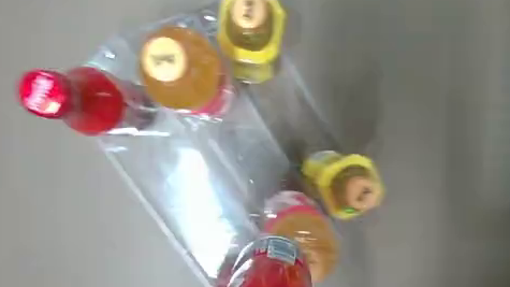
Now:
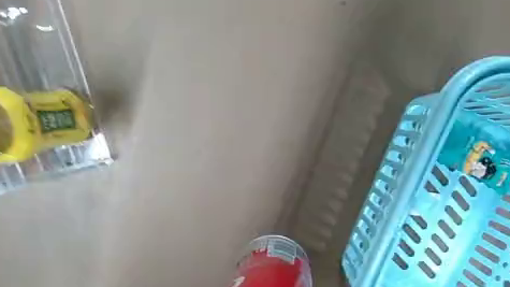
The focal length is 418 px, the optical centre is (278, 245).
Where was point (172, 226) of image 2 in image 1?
[430, 229]
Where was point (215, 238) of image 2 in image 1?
[468, 225]
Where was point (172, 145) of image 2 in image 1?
[414, 161]
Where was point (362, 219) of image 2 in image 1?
out of view
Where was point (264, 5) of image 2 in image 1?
[461, 17]
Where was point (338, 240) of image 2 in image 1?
out of view
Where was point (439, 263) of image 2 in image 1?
out of view
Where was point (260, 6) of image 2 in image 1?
[458, 20]
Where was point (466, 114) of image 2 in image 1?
out of view
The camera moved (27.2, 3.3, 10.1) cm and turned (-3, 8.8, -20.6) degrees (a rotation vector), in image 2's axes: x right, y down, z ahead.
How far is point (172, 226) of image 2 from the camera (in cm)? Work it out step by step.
Match in image 1: (430, 229)
Lens distortion: small
With the camera's turn undone = (430, 229) rotated by (3, -8.8, 20.6) degrees = (362, 250)
Disparity in x = 362 - 172 = 190 px
Pixels from centre = 362 - 278 = 84 px
Depth = (focal length × move right - pixels from centre × move ahead) / disparity = (418 × 27.2 - 84 × 10.1) / 190 = (11369.6 - 848.4) / 190 = 10521.2 / 190 = 55.4 cm
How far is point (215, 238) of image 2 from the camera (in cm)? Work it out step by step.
Match in image 1: (468, 225)
Lens distortion: small
With the camera's turn undone = (468, 225) rotated by (3, -8.8, 20.6) degrees = (395, 259)
Disparity in x = 395 - 215 = 180 px
Pixels from centre = 395 - 278 = 117 px
Depth = (focal length × move right - pixels from centre × move ahead) / disparity = (418 × 27.2 - 117 × 10.1) / 180 = (11369.6 - 1181.7) / 180 = 10187.9 / 180 = 56.6 cm
